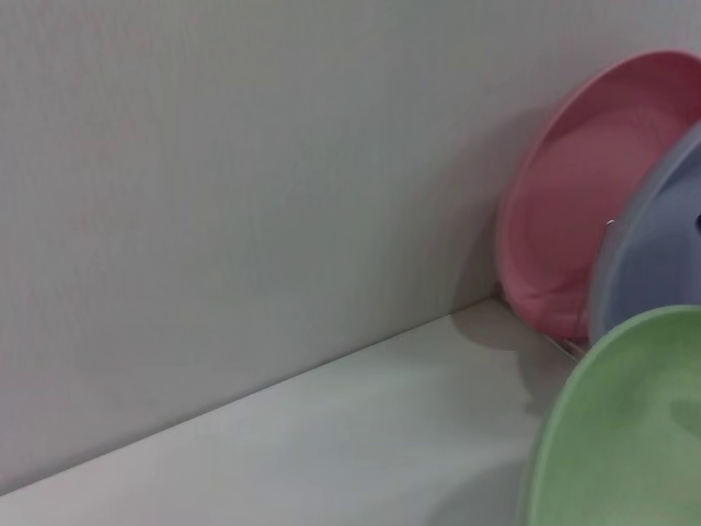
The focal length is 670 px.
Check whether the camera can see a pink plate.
Yes.
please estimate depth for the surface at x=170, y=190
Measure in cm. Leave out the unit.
35.1
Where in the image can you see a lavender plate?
x=657, y=252
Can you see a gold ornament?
No.
